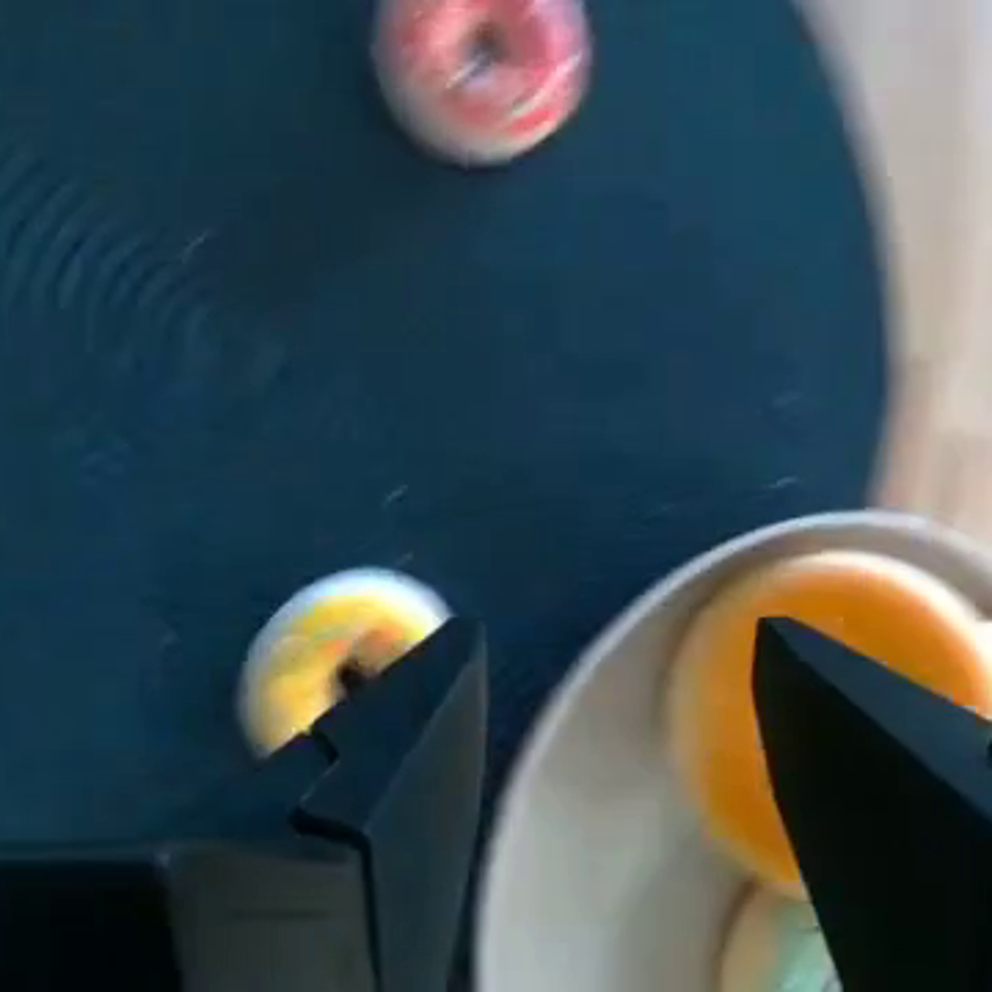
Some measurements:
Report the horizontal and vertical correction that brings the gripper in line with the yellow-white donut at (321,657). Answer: 61 mm to the left, 45 mm down.
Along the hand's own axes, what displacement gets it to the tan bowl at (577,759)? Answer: 4 mm to the left, 78 mm down, 83 mm forward.
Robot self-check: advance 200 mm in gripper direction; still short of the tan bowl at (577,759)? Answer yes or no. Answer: No.
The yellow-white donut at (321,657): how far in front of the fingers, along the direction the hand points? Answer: 75 mm.
